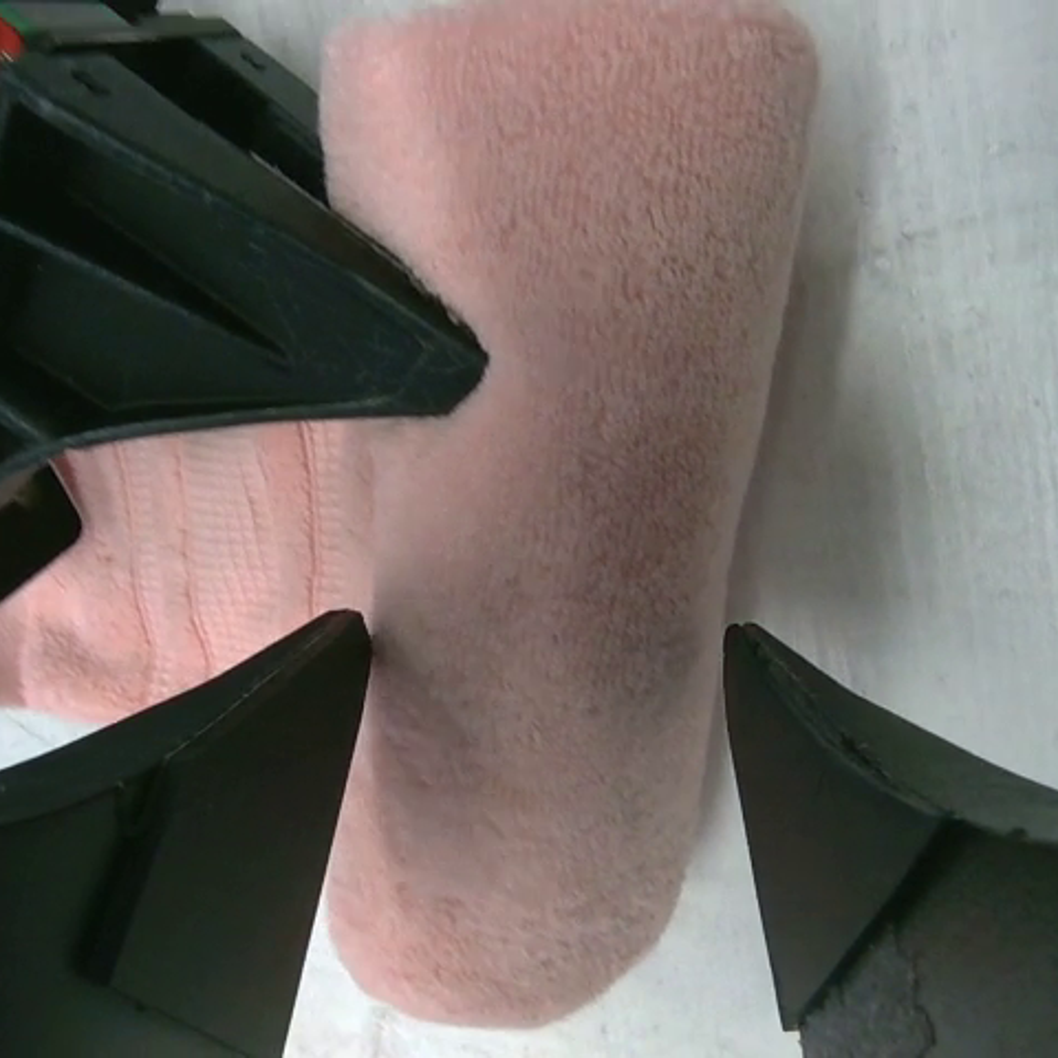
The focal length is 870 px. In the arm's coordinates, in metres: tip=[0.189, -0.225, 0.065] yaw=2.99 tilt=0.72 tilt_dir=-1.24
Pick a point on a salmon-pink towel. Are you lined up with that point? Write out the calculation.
Salmon-pink towel: pixel (576, 441)
Spot straight below the gripper: (541, 638)
Gap right in the picture ≈ 0.005 m
Gap up in the picture ≈ 0.034 m
Picture right, in the arm's axes = (cos(yaw), sin(yaw)) = (cos(2.99), sin(2.99)) = (-0.989, 0.151)
Picture up, in the arm's axes = (-sin(yaw), cos(yaw)) = (-0.151, -0.989)
Move = gap right · picture right + gap up · picture up = 0.005 · (-0.989, 0.151) + 0.034 · (-0.151, -0.989) = (-0.010, -0.033) m
Target = tip + move = (0.189, -0.225) + (-0.010, -0.033) = (0.179, -0.258) m
Distance to move = √((-0.010)² + (-0.033)²) = 0.034 m
Lined up (within 0.02 m)? 0.034 ≥ 0.02, so no
